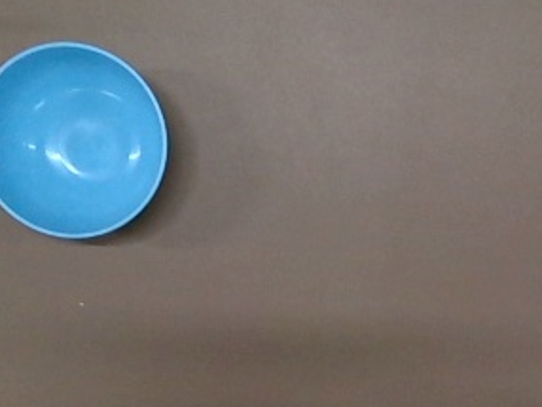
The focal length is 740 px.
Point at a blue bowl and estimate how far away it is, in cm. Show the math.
Pixel: (69, 133)
Edge pixels: (71, 42), (71, 237)
Apparent size = 237 - 42 = 195 px
Real size: about 13.6 cm
Depth = focal length * real size / apparent size = 740 * 13.6 / 195 = 51.6 cm
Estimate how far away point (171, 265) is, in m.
0.574
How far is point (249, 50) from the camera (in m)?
0.553
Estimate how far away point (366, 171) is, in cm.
56.9
